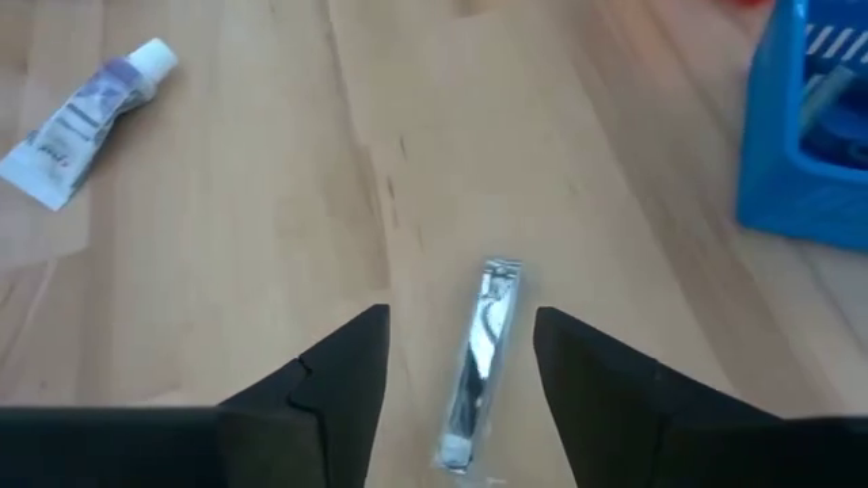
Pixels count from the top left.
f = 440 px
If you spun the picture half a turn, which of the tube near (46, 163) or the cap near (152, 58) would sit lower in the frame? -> the cap
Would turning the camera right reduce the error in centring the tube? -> no
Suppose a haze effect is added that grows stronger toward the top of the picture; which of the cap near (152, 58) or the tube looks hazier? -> the cap
